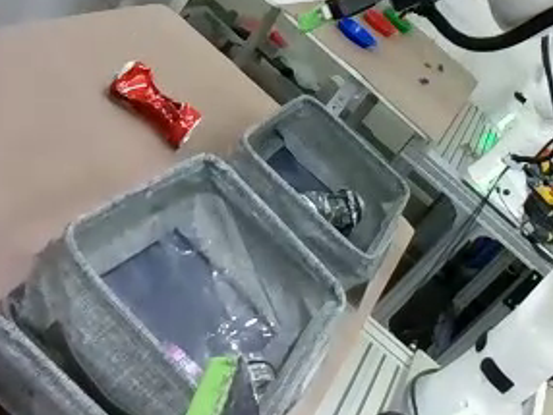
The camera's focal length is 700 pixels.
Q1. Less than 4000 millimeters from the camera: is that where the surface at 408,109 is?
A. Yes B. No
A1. A

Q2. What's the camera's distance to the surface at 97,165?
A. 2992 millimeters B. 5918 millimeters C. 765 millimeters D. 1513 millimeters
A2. C

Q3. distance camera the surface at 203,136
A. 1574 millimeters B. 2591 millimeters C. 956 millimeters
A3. C

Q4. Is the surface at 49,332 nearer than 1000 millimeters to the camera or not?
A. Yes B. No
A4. A

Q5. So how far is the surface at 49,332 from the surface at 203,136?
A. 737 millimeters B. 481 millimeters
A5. B

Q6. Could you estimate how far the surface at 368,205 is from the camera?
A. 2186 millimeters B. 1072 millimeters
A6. B

